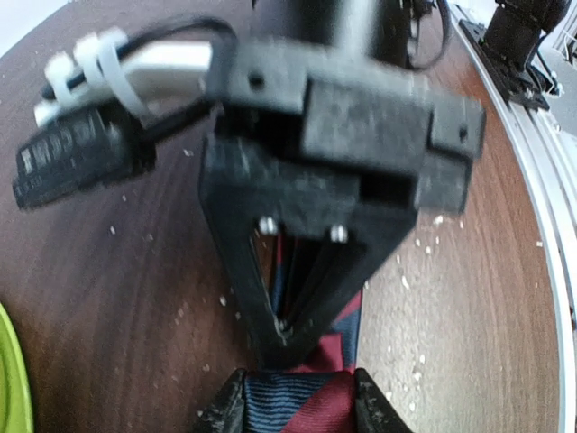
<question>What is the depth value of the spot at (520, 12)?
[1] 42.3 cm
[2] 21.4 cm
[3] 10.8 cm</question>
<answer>2</answer>
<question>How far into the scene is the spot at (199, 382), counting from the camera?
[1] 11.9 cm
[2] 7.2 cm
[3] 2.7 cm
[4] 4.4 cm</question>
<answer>1</answer>
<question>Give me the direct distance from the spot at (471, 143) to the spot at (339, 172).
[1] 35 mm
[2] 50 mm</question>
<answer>1</answer>
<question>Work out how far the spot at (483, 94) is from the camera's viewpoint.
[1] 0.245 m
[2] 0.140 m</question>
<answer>1</answer>
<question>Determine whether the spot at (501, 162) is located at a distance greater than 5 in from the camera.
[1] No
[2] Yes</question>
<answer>2</answer>
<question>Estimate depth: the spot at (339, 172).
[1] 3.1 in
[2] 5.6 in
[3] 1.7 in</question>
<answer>1</answer>
